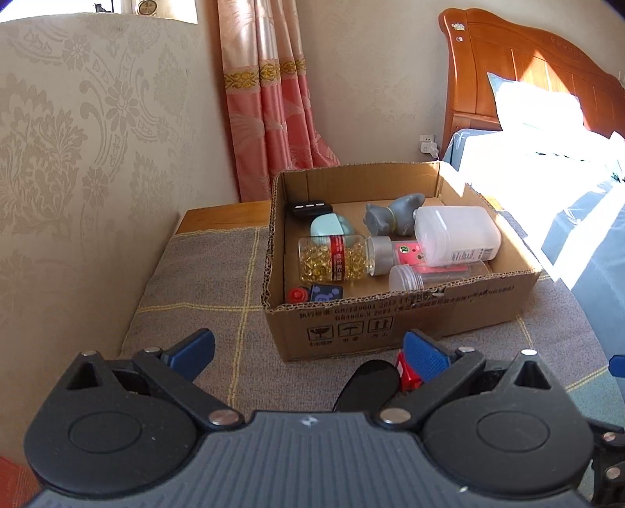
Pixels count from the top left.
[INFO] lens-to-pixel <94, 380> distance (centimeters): 7.1
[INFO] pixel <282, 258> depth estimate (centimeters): 32.7
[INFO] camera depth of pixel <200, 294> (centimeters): 31.9
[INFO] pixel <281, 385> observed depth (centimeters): 24.0
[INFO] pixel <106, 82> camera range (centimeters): 23.5
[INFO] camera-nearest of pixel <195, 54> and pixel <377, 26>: pixel <195, 54>
